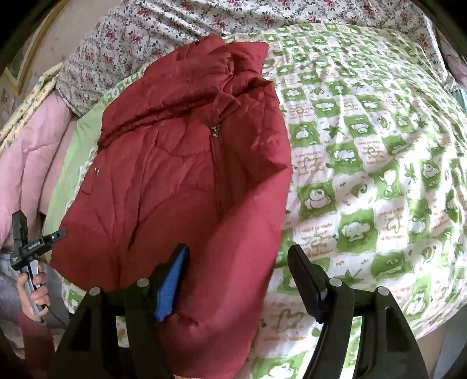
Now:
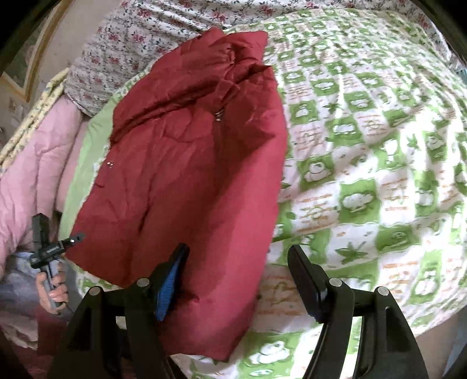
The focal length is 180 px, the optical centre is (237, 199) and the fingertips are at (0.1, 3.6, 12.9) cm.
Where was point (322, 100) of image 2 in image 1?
[323, 122]
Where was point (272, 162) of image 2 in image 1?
[277, 185]
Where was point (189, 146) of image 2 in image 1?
[184, 162]
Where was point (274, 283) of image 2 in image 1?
[278, 311]
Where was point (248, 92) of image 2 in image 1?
[250, 109]
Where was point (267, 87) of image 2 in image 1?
[270, 105]
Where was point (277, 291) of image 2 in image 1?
[282, 319]
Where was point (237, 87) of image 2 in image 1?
[238, 102]
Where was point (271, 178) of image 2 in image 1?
[276, 202]
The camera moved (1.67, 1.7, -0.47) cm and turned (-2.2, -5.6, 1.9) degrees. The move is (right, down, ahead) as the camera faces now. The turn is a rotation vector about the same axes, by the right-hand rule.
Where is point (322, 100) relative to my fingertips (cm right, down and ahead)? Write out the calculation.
Match in image 1: (323, 122)
Lens distortion: too large to triangulate
Estimated depth ≈ 18.6 cm
Right of the camera ≈ 11.0 cm
Down from the camera ≈ -12.7 cm
Offset = (right, down, depth) - fingertips = (11.0, -12.7, 18.6) - (0.1, 3.6, 12.9) = (10.9, -16.3, 5.7) cm
Between the fingers? no
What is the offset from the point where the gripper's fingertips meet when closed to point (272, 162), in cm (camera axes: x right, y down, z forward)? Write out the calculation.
Match in image 1: (277, 185)
Lens distortion: small
With the camera's turn undone = (277, 185) rotated by (2.2, 5.6, -1.9) degrees = (296, 176)
Parallax in x = 296 - 272 = 24 px
Pixels from centre = 296 - 237 = 59 px
Depth = (focal length · move right - pixels from centre · move ahead) / parallax = (180 · 1.67 - 59 · (-0.47)) / 24 = (300.6 - (-27.73)) / 24 = 328.33 / 24 = 13.7 cm
Right of the camera ≈ 2.8 cm
Down from the camera ≈ -2.9 cm
Offset = (right, down, depth) - fingertips = (2.8, -2.9, 13.7) - (0.1, 3.6, 12.9) = (2.7, -6.5, 0.8) cm
Between the fingers? no
